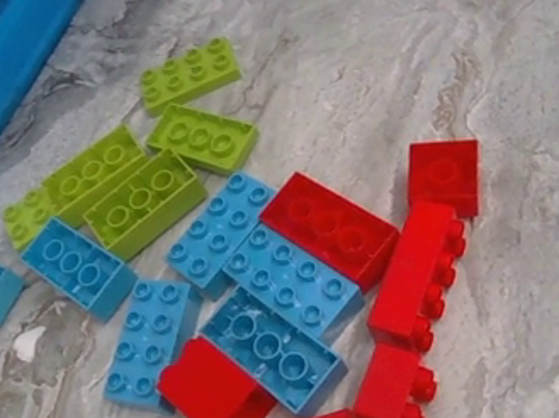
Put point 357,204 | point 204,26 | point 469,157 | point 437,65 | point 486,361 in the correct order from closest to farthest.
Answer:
point 486,361 < point 469,157 < point 357,204 < point 437,65 < point 204,26

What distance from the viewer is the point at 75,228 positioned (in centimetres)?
39.2

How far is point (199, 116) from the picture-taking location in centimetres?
40.4

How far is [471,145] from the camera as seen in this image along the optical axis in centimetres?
32.4

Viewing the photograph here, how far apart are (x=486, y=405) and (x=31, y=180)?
0.31 metres

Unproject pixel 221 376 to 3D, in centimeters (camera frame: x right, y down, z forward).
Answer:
(-2.6, 7.4, 29.1)

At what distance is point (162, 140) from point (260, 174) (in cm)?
7.0

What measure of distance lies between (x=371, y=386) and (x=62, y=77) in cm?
32.7

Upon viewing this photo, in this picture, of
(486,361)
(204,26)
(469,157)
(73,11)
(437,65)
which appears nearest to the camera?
(486,361)

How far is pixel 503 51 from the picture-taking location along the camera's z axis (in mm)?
376

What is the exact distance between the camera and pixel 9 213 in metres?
0.39

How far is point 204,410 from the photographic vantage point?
0.934 feet

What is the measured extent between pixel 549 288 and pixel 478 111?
0.343 ft

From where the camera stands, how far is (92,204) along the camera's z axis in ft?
1.26

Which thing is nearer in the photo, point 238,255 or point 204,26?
point 238,255

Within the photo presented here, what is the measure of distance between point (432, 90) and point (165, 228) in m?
0.17

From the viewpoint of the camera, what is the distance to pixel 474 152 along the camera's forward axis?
12.70 inches

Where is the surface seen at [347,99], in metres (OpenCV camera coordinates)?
(0.038, -0.062, 0.389)

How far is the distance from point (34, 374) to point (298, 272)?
16.0 centimetres

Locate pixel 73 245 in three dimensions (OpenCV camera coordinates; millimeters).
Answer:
(-118, 21, 373)

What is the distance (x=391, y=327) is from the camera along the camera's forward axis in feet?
0.92
